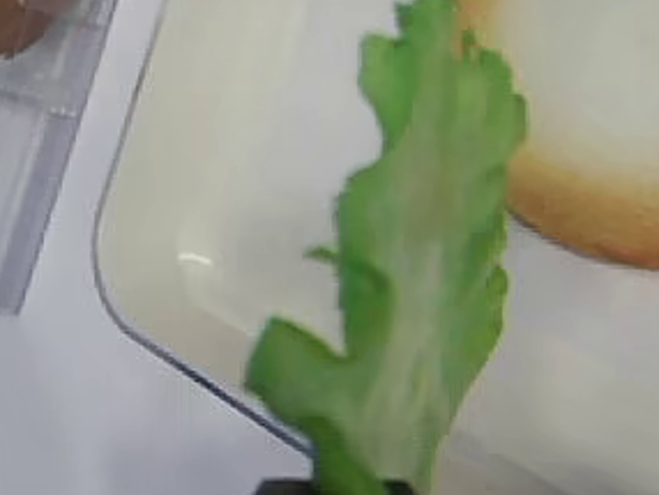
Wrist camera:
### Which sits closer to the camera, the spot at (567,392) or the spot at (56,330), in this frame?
spot at (567,392)

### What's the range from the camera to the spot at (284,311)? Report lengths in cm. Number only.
31.6

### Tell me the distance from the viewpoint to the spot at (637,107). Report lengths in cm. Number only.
24.0

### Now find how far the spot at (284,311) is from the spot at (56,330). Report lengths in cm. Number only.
10.0

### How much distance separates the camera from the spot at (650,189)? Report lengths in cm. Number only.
23.6

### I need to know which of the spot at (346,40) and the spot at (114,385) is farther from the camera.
spot at (114,385)

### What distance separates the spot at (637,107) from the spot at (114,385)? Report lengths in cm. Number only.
19.3

